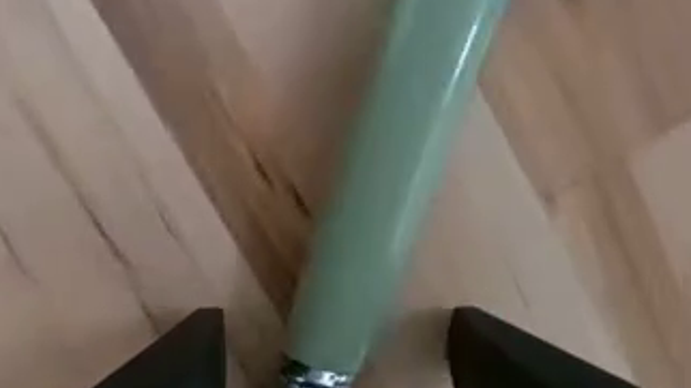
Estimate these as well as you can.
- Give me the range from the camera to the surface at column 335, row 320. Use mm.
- 100 millimetres
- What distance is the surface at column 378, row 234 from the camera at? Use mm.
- 98 millimetres
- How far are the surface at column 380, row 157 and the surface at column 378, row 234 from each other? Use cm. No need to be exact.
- 1 centimetre
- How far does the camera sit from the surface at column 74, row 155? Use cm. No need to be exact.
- 10 centimetres
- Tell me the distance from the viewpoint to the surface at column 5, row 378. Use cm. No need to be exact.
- 10 centimetres
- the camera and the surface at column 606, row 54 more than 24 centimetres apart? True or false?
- false
